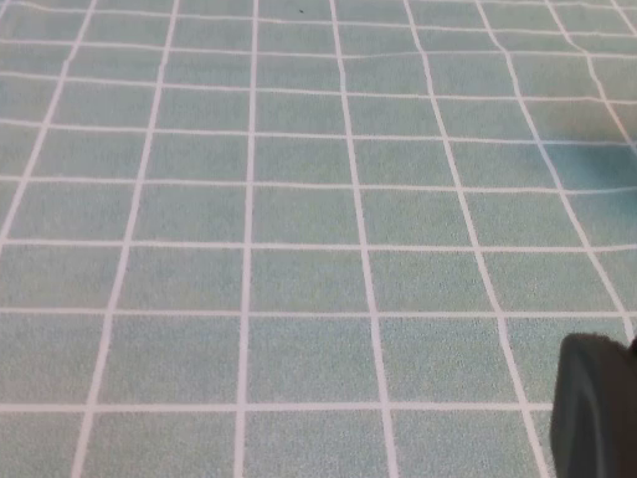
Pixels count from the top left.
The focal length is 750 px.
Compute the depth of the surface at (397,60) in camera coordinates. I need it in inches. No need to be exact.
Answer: 17
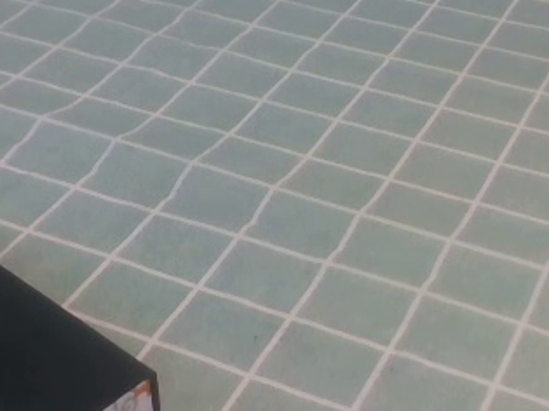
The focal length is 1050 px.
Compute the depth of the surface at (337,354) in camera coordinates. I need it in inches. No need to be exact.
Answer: 19
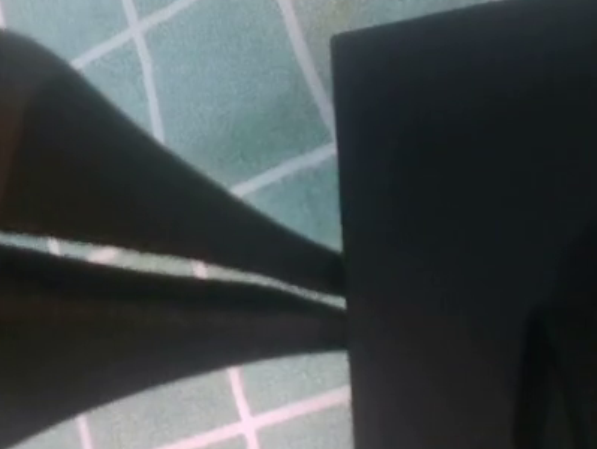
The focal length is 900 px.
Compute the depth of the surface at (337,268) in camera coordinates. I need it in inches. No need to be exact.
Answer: 6
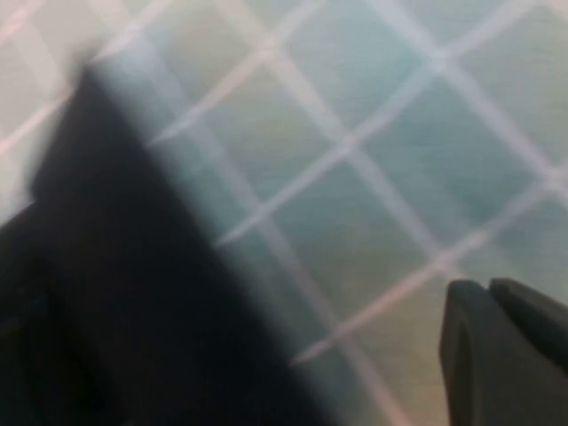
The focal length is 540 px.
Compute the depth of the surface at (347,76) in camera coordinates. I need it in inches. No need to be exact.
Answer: 8
